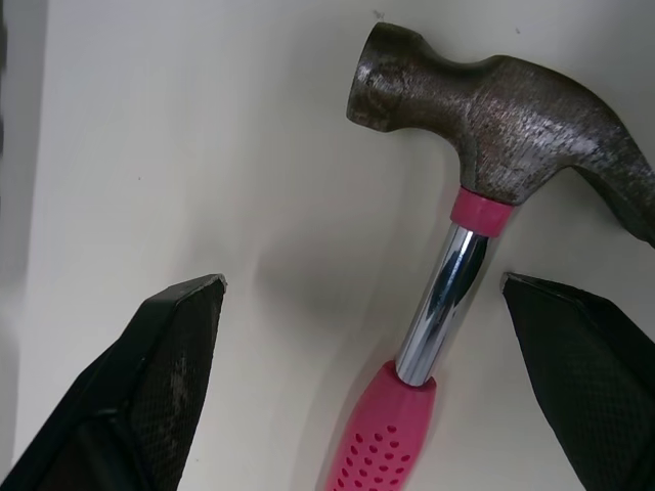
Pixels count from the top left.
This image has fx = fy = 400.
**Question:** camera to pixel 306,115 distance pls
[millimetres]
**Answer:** 95

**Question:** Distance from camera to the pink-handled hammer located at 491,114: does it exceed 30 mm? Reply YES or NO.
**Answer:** YES

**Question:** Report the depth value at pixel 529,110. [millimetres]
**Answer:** 72

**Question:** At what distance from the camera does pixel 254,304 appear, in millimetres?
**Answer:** 114

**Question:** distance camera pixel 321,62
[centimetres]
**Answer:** 9.1

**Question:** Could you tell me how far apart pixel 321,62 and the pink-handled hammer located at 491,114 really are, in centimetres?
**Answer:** 4.0

